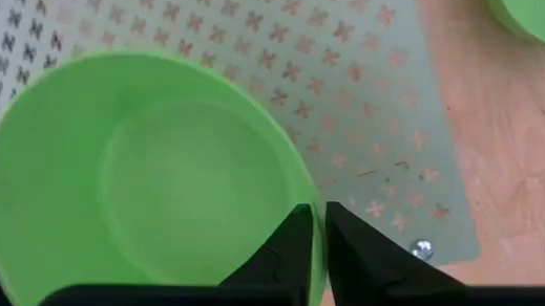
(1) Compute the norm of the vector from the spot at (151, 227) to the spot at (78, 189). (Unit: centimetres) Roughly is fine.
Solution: 4
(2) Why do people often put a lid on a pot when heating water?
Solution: A lid keeps heat in, so the water boils sooner.
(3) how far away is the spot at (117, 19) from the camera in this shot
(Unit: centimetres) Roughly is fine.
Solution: 15
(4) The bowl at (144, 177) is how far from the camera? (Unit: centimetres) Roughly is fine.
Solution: 16
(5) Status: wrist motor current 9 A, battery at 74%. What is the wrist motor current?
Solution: The wrist motor current is 9 A.
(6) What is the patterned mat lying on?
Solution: The patterned mat is lying on a light brown, wooden-looking surface.
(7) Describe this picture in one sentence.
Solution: A black gripper is at the rim of a light green bowl, above a pale placemat with small cross-shaped marks on a wooden-looking surface.
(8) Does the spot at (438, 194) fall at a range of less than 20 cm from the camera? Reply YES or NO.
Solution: YES
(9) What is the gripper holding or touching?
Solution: The rim of a green bowl
